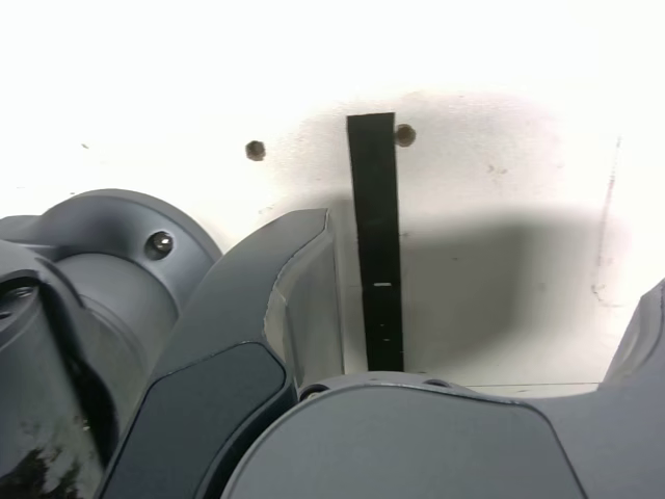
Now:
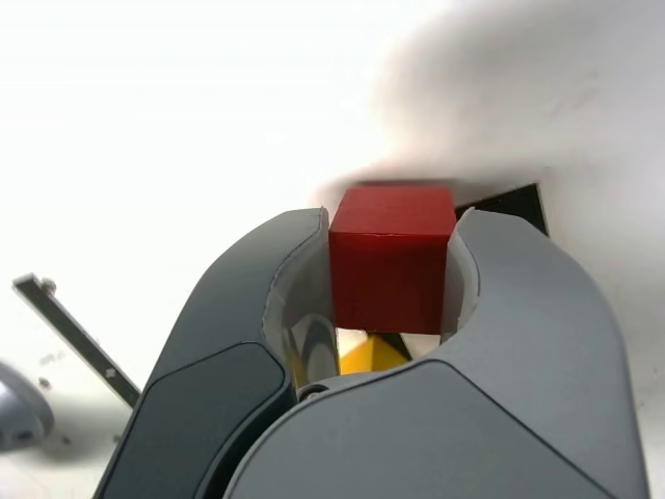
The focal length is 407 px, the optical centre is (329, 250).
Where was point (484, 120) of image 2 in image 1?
out of view
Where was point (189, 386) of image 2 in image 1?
on the gripper
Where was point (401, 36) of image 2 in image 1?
out of view
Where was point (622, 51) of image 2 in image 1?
out of view
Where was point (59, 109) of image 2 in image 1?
out of view
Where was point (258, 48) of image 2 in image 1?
out of view
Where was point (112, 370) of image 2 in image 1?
[388, 282]
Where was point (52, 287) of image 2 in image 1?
[407, 139]
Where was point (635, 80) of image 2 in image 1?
out of view
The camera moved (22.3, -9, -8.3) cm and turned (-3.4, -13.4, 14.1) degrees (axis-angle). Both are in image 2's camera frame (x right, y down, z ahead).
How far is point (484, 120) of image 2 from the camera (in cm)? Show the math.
Same point in image 1: out of view, so can't triangulate
Estimated depth ≈ 15.7 cm
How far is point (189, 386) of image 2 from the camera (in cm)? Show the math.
Same point in image 1: it moves with the camera, so can't triangulate
Estimated depth ≈ 6.9 cm
